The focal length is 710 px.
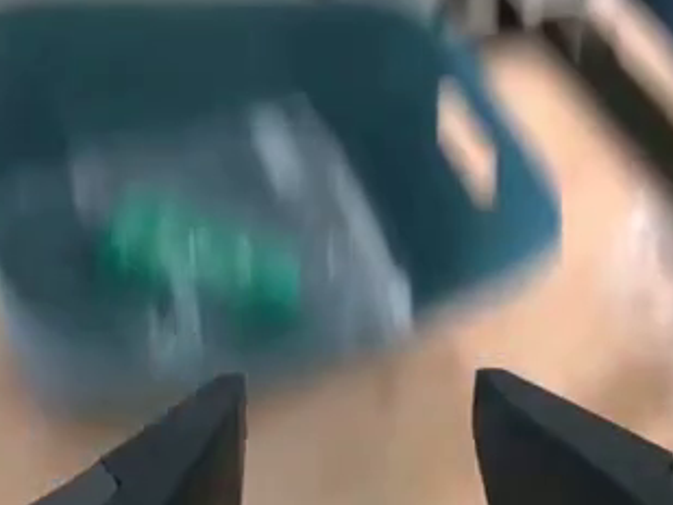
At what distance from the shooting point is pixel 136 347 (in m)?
0.357

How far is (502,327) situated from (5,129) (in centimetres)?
32.2

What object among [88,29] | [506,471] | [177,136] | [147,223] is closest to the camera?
[506,471]

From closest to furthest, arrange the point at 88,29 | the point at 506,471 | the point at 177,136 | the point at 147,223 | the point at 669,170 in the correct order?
the point at 506,471
the point at 88,29
the point at 147,223
the point at 177,136
the point at 669,170

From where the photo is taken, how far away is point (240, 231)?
39.6cm

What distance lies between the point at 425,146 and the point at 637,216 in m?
0.257

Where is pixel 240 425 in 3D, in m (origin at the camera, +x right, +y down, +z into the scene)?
(-0.013, 0.024, 0.096)

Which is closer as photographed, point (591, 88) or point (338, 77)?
point (338, 77)

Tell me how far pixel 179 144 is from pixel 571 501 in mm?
369

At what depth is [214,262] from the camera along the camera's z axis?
0.373 meters

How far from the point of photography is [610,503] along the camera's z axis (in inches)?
2.69

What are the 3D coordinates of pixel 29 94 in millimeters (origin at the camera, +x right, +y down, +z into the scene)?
(-149, -77, 335)

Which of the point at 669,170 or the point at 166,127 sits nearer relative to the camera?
the point at 166,127

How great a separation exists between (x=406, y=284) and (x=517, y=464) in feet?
1.164

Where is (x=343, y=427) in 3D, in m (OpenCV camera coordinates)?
(0.003, 0.096, 0.384)

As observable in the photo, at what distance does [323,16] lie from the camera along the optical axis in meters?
0.397

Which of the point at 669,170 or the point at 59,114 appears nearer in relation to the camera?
the point at 59,114

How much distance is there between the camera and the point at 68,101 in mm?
356

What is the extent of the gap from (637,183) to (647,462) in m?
0.599

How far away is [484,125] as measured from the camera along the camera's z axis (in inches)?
15.57

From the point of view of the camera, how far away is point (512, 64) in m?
0.644

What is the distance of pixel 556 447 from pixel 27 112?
330mm

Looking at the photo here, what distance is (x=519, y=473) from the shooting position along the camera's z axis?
0.288 ft
